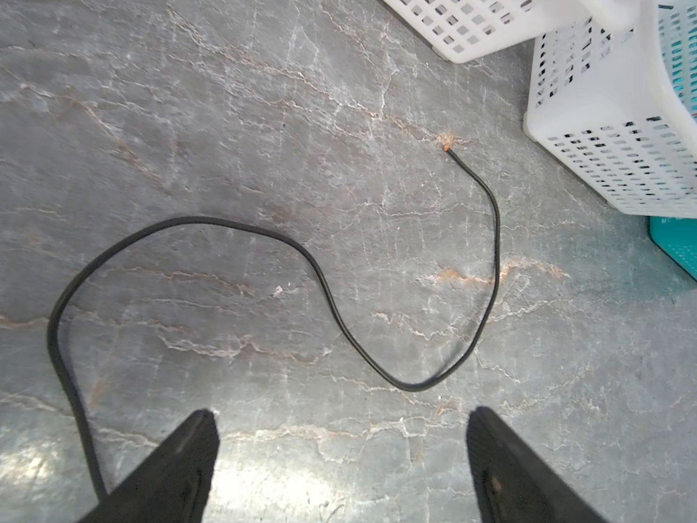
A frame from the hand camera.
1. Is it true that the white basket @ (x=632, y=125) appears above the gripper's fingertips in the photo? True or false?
True.
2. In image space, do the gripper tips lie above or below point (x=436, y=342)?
Below.
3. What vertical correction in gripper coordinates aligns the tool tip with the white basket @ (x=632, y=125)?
Up 6 cm.
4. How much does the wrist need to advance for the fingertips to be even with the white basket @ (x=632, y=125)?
Approx. 18 cm.
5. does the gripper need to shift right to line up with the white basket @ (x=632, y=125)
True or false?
True.
